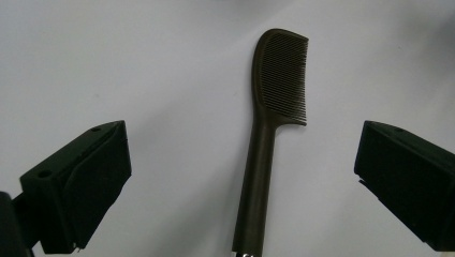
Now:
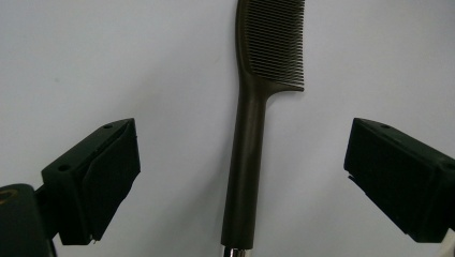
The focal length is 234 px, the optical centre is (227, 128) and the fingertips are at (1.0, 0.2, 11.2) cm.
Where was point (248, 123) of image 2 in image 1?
[261, 145]
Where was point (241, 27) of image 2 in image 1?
[257, 69]
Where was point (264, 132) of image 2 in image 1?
[272, 156]
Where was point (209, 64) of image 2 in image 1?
[228, 96]
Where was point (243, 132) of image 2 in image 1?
[256, 152]
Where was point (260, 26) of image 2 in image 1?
[272, 70]
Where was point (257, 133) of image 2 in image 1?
[268, 154]
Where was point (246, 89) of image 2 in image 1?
[259, 118]
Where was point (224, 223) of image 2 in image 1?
[236, 232]
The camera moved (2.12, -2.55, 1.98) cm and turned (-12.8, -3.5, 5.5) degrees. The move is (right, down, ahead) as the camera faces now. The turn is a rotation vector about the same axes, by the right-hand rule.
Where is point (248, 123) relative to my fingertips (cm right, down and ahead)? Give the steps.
Same point in image 1: (261, 145)
Lens distortion: small
With the camera's turn undone = (261, 145) rotated by (12.8, 3.5, -5.5) degrees = (275, 88)
Parallax in y = 88 − 123 = -35 px
Pixels from centre = 88 − 128 = -40 px
Depth = (focal length × move down − pixels from centre × move ahead) / parallax = (234 × (-2.55) − (-40) × 1.98) / (-35) = (-596.7 − (-79.2)) / (-35) = -517.5 / (-35) = 14.8 cm
Right of the camera = (x − centre x) × depth / focal length = (248 − 227) × 14.8 / 234 = 1.3 cm
Down from the camera = (y − centre y) × depth / focal length = (123 − 128) × 14.8 / 234 = -0.3 cm
Offset = (right, down, depth) − fingertips = (1.3, -0.3, 14.8) − (1.0, 0.2, 11.2) = (0.3, -0.5, 3.6) cm
Would the fingertips close on that exact spot? no
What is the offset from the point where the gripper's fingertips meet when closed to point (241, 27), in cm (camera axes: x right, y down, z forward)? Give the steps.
Same point in image 1: (257, 69)
Lens distortion: small
With the camera's turn undone = (257, 69) rotated by (12.8, 3.5, -5.5) degrees = (266, 4)
Parallax in x = 266 − 241 = 25 px
Pixels from centre = 266 − 227 = 39 px
Depth = (focal length × move right − pixels from centre × move ahead) / parallax = (234 × 2.12 − 39 × 1.98) / 25 = (496.08 − 77.22) / 25 = 418.86 / 25 = 16.8 cm
Right of the camera = (x − centre x) × depth / focal length = (241 − 227) × 16.8 / 234 = 1.0 cm
Down from the camera = (y − centre y) × depth / focal length = (27 − 128) × 16.8 / 234 = -7.3 cm
Offset = (right, down, depth) − fingertips = (1.0, -7.3, 16.8) − (1.0, 0.2, 11.2) = (0.0, -7.5, 5.6) cm
Would the fingertips close on that exact spot? no
